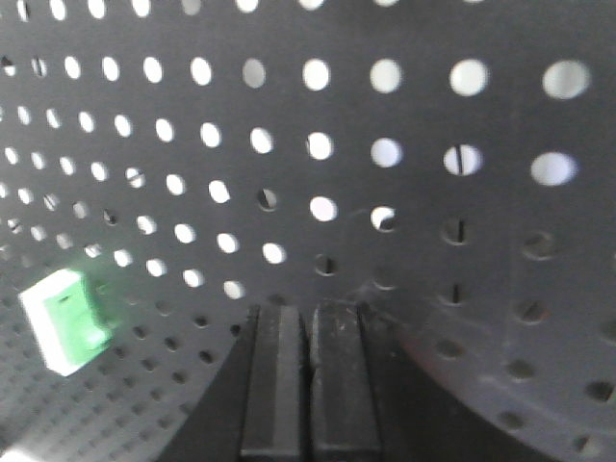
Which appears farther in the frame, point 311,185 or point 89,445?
point 89,445

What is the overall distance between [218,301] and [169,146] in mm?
54

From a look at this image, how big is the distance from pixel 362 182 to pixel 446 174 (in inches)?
0.83

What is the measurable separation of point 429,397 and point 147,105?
11.2 cm

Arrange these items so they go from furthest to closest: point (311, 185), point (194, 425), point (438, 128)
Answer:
point (311, 185) → point (438, 128) → point (194, 425)

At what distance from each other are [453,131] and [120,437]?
21.3 centimetres

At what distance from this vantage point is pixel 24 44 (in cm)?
15.3

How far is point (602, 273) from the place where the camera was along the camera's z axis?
106 millimetres

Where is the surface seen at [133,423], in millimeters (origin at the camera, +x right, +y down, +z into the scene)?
(-78, 93, 217)

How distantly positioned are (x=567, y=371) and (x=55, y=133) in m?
0.169

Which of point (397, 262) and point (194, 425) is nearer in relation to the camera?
point (194, 425)

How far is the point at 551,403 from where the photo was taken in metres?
0.125

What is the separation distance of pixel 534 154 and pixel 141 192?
11.6 centimetres

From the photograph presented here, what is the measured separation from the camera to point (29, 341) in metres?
0.233

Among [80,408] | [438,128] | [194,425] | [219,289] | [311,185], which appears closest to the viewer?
[194,425]

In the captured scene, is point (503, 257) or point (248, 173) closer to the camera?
point (503, 257)

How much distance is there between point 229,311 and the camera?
0.161m

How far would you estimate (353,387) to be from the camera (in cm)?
8.0

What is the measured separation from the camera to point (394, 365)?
8.5 centimetres

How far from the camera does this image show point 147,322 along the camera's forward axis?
183mm

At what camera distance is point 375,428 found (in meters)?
0.070

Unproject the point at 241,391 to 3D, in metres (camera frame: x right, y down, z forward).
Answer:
(-0.011, 0.029, 0.079)

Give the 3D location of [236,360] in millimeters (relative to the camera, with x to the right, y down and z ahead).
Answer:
(-13, 26, 89)
